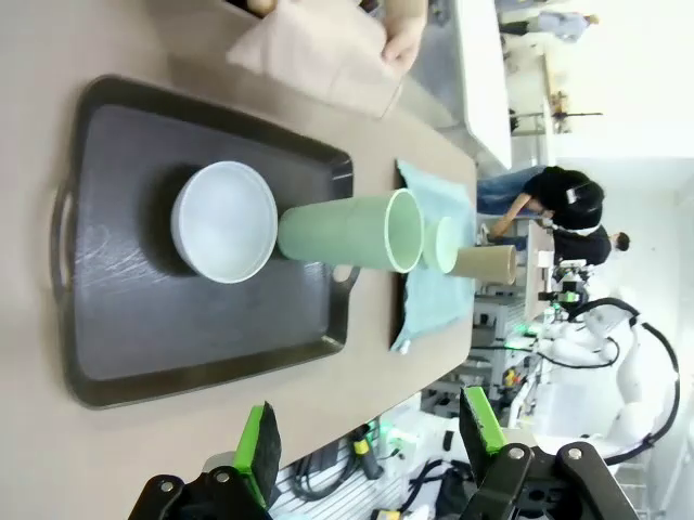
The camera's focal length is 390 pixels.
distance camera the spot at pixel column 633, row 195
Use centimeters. Roughly 417.2 cm
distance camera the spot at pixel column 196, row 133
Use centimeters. Roughly 40.0 cm
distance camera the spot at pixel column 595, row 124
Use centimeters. Roughly 430.3 cm
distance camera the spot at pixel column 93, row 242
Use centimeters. Roughly 30.5 cm
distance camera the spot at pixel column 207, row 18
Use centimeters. Roughly 39.0 cm
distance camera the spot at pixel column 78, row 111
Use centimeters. Roughly 27.4 cm
